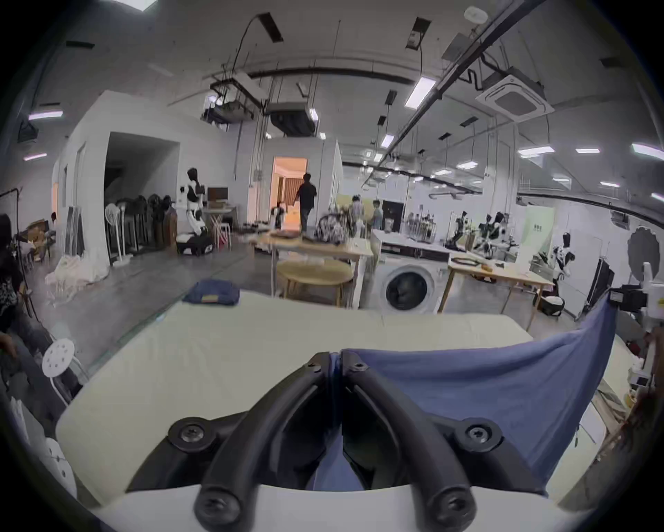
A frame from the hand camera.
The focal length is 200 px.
Input: What is the distance between the camera and pixel (313, 221) in cm? Number only.
Output: 618
Input: From this vantage point, how far off is pixel (224, 404) in cm? Number only.
Output: 39
Input: Depth check: which is nearer the camera, pixel (220, 248) or pixel (246, 179)?
Output: pixel (220, 248)
Input: Of pixel (366, 345) and pixel (180, 163), which has the smaller depth?
Output: pixel (366, 345)
Input: I want to know how far pixel (313, 221) is from pixel (346, 340). [cm] Number only.
Output: 574
Input: Tell me the distance from the viewpoint to pixel (346, 340). [cm] Number only.
Output: 75
